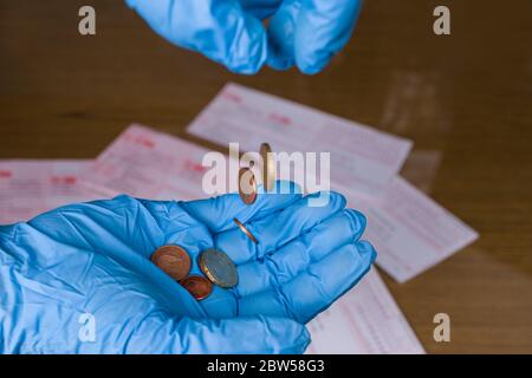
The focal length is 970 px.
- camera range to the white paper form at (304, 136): 81.6 cm
